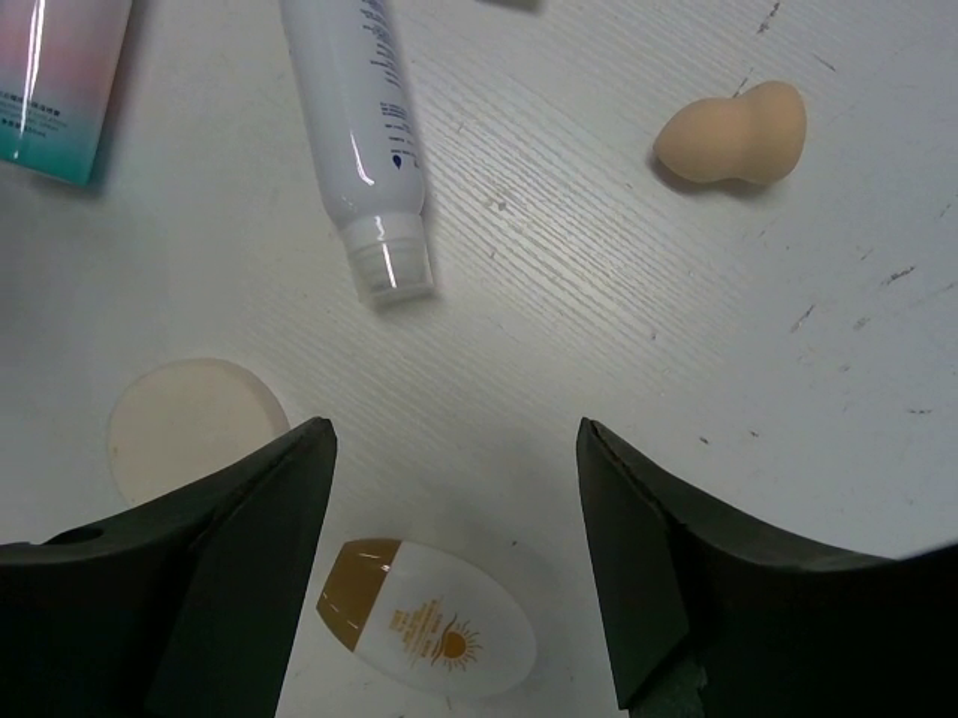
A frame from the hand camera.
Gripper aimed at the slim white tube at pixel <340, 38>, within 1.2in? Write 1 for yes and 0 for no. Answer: 0
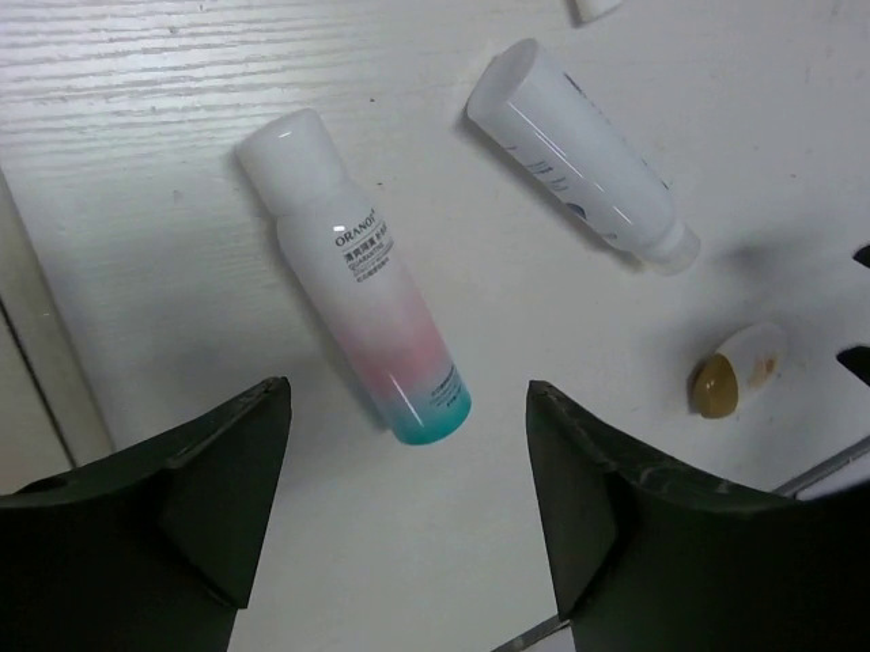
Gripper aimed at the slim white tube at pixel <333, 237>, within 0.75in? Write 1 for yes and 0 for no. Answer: 0
